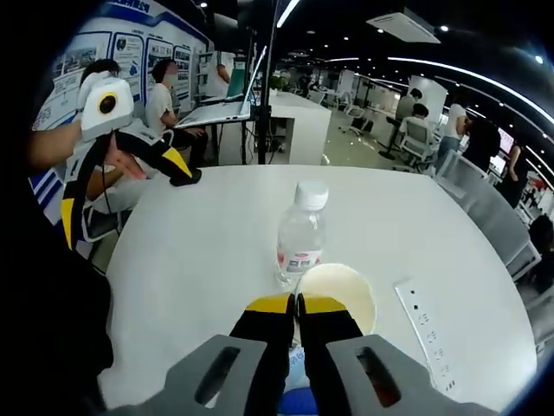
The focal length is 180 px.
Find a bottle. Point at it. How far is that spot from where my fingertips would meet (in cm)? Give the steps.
Where the fingertips would meet: pixel (306, 286), depth ≈ 12.8 cm
Bottle: pixel (301, 234), depth ≈ 19.1 cm
Forward = object depth − fingertip depth = 19.1 − 12.8 = 6.3 cm
Right of the fingertips ≈ 0.0 cm
Down from the fingertips ≈ -3.2 cm
Total distance = √(forward² + right² + down²) = √(6.3² + 0.0² + (-3.2)²) = 7.1 cm
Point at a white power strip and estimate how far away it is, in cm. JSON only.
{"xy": [425, 334], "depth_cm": 20.9}
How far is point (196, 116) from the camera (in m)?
0.57
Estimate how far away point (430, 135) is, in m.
1.97
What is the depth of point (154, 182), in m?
0.46
